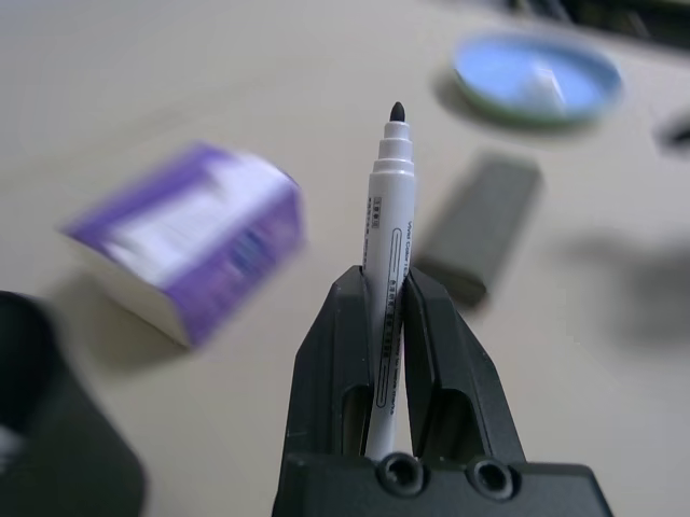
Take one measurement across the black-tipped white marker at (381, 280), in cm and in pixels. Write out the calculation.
True size ~ 1.1 cm
Edge pixels: (364, 279), (403, 282)
Size in the image = sqrt((403 - 364)**2 + (282 - 279)**2) = 39 px
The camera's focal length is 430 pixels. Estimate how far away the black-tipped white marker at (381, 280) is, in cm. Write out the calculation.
Distance from the camera = focal length * true size / size in the image = 430 * 1.1 / 39 = 12.1 cm
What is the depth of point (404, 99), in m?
0.488
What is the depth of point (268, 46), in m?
0.579
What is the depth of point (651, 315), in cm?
29.0
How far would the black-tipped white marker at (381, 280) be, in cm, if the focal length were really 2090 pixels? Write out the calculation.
Distance from the camera = focal length * true size / size in the image = 2090 * 1.1 / 39 = 58.9 cm
